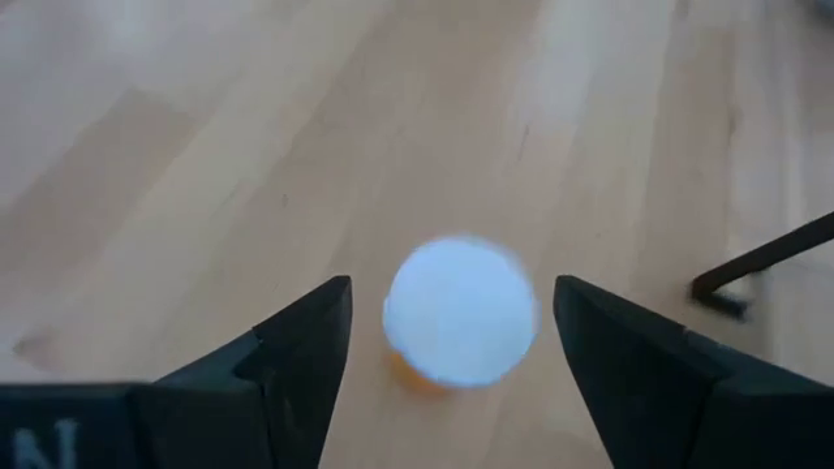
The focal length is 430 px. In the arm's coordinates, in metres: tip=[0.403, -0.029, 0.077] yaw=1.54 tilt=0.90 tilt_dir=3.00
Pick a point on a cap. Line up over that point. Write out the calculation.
Cap: pixel (460, 309)
Spot straight below the gripper: (445, 322)
Error right in the image ≈ 0.005 m
Error up in the image ≈ 0.004 m
Image right, in the arm's axes = (cos(yaw), sin(yaw)) = (cos(1.54), sin(1.54)) = (0.031, 1.000)
Image up, in the arm's axes = (-sin(yaw), cos(yaw)) = (-1.000, 0.031)
Move = error right · image right + error up · image up = 0.005 · (0.031, 1.000) + 0.004 · (-1.000, 0.031) = (-0.004, 0.005) m
New position = tip + move = (0.403, -0.029) + (-0.004, 0.005) = (0.399, -0.024) m
Length of the move = √((-0.004)² + 0.005²) = 0.006 m
Lined up before moving (within 0.02 m)? 0.006 < 0.02, so yes
